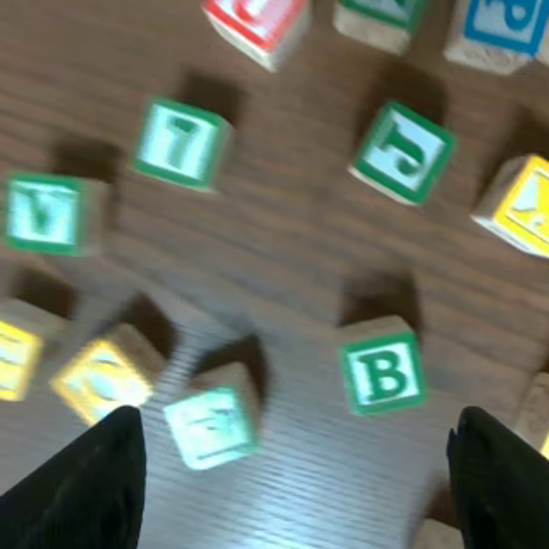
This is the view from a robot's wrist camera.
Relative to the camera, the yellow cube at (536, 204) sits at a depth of 21.1 centimetres.
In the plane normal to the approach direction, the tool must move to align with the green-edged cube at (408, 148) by 4.5 centimetres right and 1.2 centimetres up.
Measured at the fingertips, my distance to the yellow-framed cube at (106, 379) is 14.9 centimetres.
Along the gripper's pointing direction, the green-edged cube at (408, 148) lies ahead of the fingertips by 13.5 centimetres.
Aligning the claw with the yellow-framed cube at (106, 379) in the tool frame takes 7.5 centimetres left and 7.5 centimetres down.
